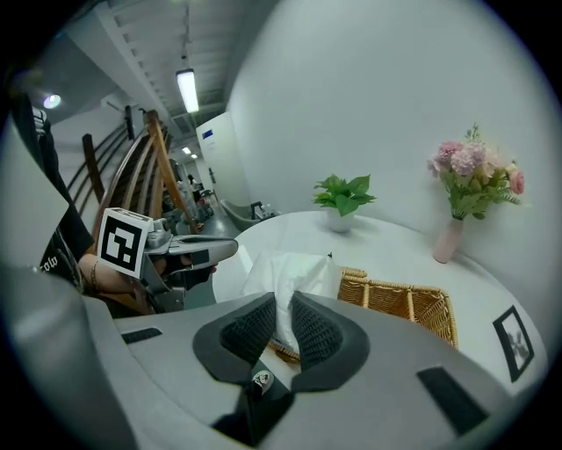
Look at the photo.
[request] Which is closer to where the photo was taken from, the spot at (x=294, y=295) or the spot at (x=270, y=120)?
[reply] spot at (x=294, y=295)
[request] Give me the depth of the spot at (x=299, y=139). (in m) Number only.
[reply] 0.74
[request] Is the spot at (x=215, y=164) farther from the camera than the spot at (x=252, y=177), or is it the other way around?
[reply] spot at (x=215, y=164)
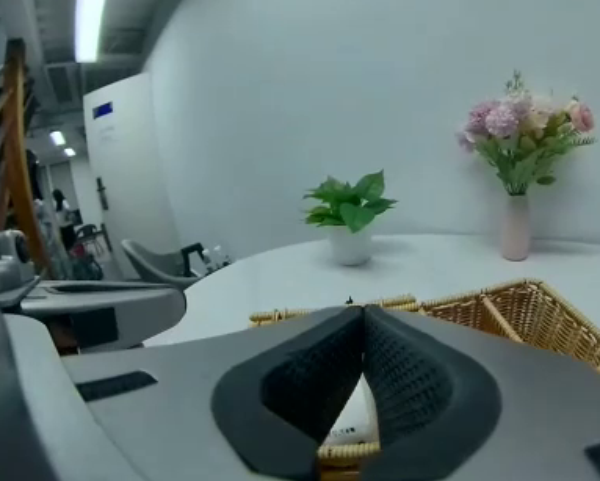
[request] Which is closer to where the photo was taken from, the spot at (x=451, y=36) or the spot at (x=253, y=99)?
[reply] spot at (x=451, y=36)
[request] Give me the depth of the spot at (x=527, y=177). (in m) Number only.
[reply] 0.28
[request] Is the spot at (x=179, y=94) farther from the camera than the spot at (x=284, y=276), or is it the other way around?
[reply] spot at (x=179, y=94)
